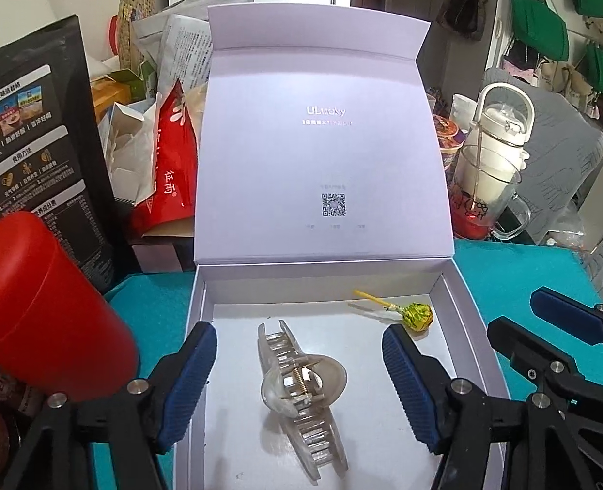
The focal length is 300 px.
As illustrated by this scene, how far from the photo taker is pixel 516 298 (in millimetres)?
273

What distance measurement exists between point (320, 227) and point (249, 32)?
208mm

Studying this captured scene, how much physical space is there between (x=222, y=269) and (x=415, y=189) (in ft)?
0.581

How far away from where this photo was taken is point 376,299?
10.17 inches

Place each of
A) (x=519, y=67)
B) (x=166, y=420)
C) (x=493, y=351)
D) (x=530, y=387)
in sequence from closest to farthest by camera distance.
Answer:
(x=166, y=420), (x=493, y=351), (x=530, y=387), (x=519, y=67)

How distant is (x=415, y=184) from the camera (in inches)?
9.70

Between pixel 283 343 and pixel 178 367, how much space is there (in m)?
0.137

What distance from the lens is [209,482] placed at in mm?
153

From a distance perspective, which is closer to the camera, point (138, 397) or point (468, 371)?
point (138, 397)

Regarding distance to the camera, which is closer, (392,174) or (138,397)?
(138,397)

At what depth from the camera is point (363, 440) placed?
18.3cm

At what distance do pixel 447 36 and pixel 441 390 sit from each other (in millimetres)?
2602

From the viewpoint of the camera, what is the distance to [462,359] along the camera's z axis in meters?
0.214

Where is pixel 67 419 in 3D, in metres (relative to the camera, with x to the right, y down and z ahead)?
(-0.067, 0.050, 0.054)

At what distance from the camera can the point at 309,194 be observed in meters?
0.236

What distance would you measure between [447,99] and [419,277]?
7.501 feet

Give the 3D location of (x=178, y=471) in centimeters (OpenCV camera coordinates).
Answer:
(-6.8, 12.7, 12.0)

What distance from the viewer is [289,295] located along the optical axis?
0.255 metres

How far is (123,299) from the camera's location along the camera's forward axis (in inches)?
10.02

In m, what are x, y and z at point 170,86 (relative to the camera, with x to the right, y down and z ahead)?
(-0.179, -0.219, 0.338)

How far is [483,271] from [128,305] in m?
0.385

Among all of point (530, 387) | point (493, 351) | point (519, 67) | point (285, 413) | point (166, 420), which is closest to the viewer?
point (166, 420)

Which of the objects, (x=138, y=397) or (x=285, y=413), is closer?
(x=138, y=397)
